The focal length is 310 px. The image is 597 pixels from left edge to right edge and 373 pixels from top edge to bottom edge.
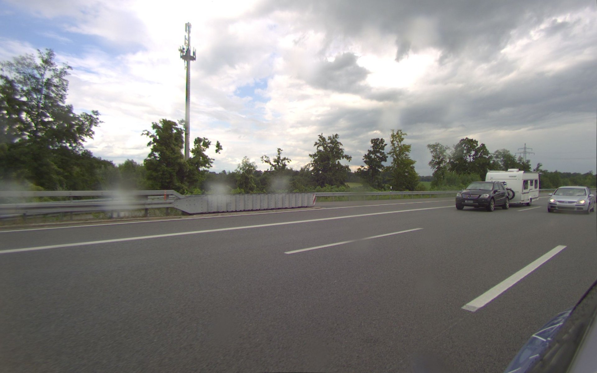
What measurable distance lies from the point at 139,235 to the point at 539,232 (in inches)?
473

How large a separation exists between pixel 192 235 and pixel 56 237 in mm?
3574

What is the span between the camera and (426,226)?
35.2 feet

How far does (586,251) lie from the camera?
6.78 m

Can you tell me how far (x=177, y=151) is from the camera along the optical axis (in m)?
29.2

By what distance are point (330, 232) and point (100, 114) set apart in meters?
29.3

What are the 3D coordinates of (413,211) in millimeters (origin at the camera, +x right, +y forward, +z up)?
(6207, 16107, -1457)

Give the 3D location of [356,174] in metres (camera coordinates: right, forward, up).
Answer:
(9.21, 45.67, 1.16)

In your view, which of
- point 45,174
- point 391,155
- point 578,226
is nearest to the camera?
point 578,226

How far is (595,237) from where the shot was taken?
8.61 meters

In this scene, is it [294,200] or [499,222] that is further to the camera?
[294,200]

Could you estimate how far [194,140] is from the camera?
3346cm

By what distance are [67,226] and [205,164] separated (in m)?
20.1

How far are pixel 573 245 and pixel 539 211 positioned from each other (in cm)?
1199

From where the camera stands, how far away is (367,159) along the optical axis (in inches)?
1681

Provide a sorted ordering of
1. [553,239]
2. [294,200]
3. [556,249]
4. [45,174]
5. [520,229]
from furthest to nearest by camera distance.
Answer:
[45,174] → [294,200] → [520,229] → [553,239] → [556,249]

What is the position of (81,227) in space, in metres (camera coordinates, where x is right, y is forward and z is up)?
(-7.05, 10.20, -1.43)

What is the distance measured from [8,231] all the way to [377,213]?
46.6 feet

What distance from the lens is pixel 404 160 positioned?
47.2m

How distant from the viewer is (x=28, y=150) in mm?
22298

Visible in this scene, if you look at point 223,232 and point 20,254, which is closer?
point 20,254

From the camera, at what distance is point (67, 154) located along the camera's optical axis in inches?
1061

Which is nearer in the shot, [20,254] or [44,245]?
[20,254]
